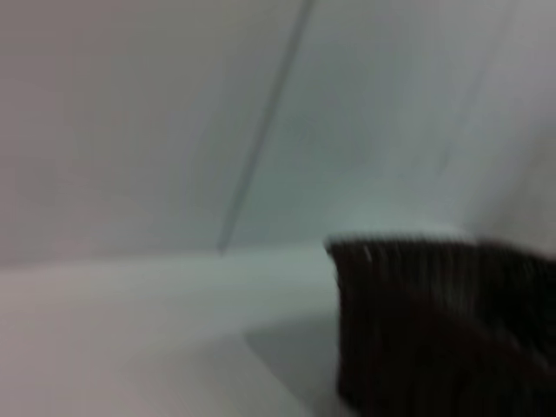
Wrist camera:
Depth check: which is nearer the camera, the spot at column 253, row 187 or the basket at column 439, row 326? -> basket at column 439, row 326
How far off is the spot at column 330, row 108 from whoever took this picture in inches? Digits only. -> 22.8
Tell me the distance between the camera and the spot at column 45, row 355. Report lengths in inches. Digits only. -> 14.4
Which object, the spot at column 72, row 360 or the spot at column 499, row 34, has more distance to the camera? -> spot at column 499, row 34
Now find how far the spot at column 549, row 214 is from the basket at column 439, row 326. Report lengths in inches. Digits only. -> 36.8
